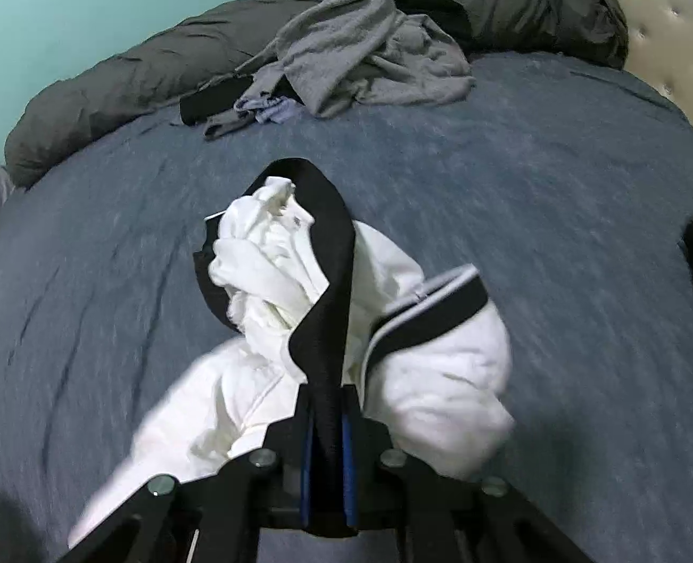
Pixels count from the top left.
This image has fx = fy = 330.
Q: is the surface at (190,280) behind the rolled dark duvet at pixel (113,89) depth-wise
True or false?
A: false
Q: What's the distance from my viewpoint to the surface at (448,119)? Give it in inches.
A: 14.3 in
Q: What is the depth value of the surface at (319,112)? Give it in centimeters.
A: 40.3 cm
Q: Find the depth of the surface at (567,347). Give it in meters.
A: 0.176 m
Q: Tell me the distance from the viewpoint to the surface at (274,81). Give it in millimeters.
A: 455 mm
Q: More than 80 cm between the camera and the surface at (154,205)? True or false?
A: false
